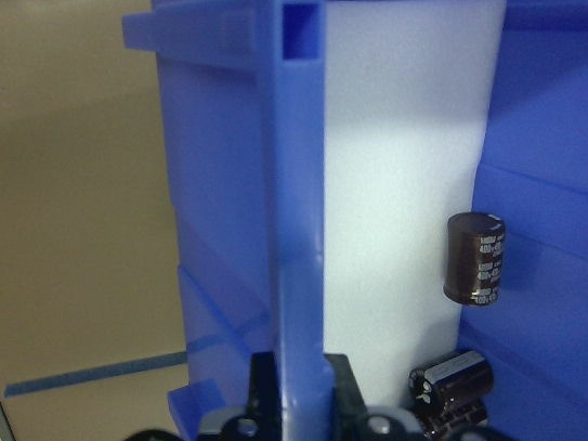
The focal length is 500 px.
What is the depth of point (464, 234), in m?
0.252
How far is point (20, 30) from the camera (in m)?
0.292
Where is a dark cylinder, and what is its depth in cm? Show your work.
Position in the image: (475, 258)
Edge pixels: (471, 306), (477, 213)
Span in the image = sqrt((477 - 471)^2 + (306 - 213)^2) = 93 px
True span: about 4.8 cm
Depth = focal length * true span / span in the image = 500 * 4.8 / 93 = 25.8 cm
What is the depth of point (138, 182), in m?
0.321
